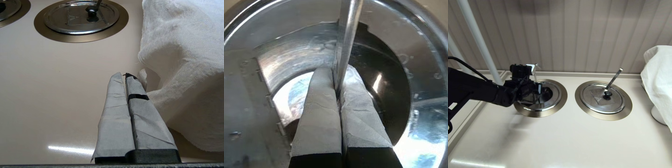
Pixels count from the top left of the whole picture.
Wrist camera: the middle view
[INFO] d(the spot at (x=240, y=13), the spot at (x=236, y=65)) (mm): 55
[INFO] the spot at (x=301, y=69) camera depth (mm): 207
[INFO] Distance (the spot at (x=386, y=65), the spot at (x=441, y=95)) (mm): 52
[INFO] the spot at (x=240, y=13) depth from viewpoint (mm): 215
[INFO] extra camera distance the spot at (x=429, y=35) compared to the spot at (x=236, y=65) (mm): 33
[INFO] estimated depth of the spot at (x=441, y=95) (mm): 209
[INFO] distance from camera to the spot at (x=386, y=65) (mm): 218
